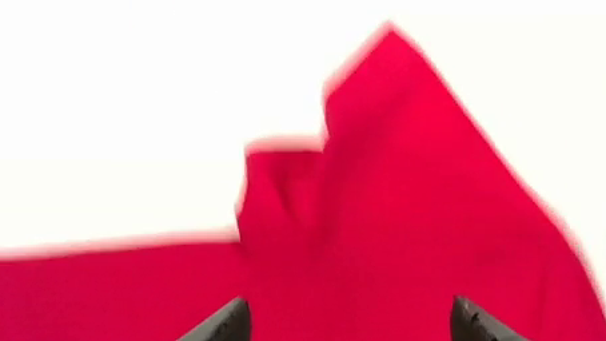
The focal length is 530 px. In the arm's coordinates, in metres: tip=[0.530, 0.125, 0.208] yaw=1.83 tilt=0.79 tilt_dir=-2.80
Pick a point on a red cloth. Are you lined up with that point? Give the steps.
Red cloth: pixel (401, 217)
Where the gripper would land if it went straight down: (376, 233)
Gap right in the image ≈ 0.015 m
Gap up in the image ≈ 0.010 m
Image right, in the arm's axes = (cos(yaw), sin(yaw)) = (cos(1.83), sin(1.83)) = (-0.256, 0.967)
Image up, in the arm's axes = (-sin(yaw), cos(yaw)) = (-0.967, -0.256)
Move = gap right × image right + gap up × image up = 0.015 × (-0.256, 0.967) + 0.010 × (-0.967, -0.256) = (-0.014, 0.012) m
New position = tip + move = (0.530, 0.125) + (-0.014, 0.012) = (0.516, 0.137) m
Distance to move = √((-0.014)² + 0.012²) = 0.018 m
Lined up (within 0.02 m)? 0.018 < 0.02, so yes
